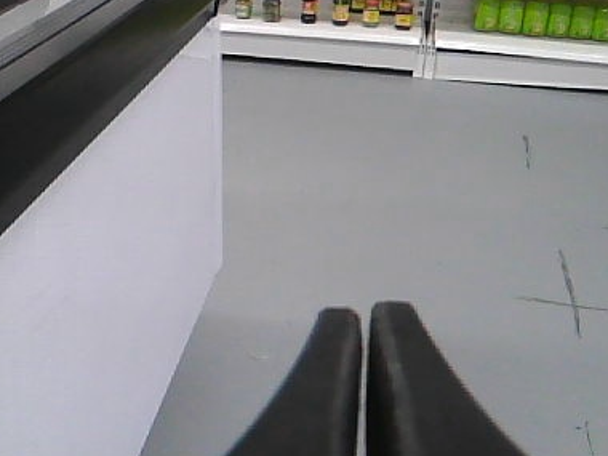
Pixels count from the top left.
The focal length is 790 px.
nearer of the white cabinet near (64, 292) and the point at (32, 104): The point at (32, 104).
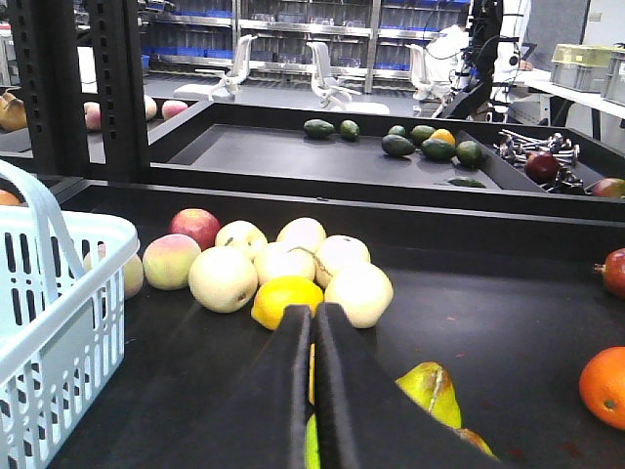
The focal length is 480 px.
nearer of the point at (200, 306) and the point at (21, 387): The point at (21, 387).
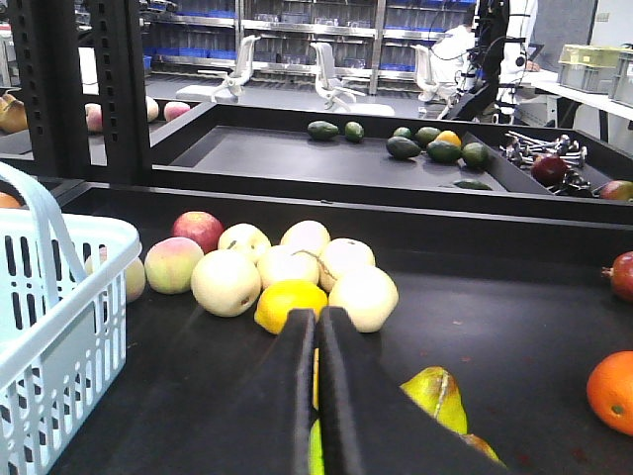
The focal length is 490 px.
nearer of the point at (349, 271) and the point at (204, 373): The point at (204, 373).
